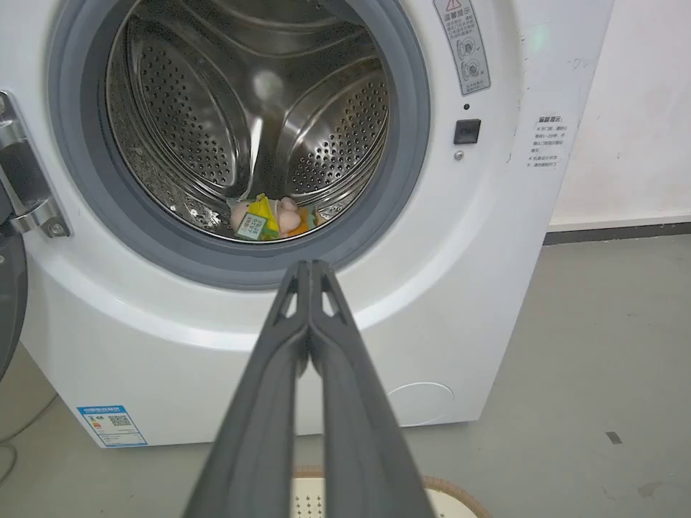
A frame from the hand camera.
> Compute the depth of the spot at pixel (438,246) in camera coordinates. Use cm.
39.8 cm.
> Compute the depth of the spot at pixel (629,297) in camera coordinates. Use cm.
86.1 cm.
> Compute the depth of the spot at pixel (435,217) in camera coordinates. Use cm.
38.1 cm.
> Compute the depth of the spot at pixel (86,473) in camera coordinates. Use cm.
53.0 cm.
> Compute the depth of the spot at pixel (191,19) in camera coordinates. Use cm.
55.6 cm.
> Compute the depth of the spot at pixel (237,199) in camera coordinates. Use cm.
74.0 cm.
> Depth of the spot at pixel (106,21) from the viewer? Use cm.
25.3 cm.
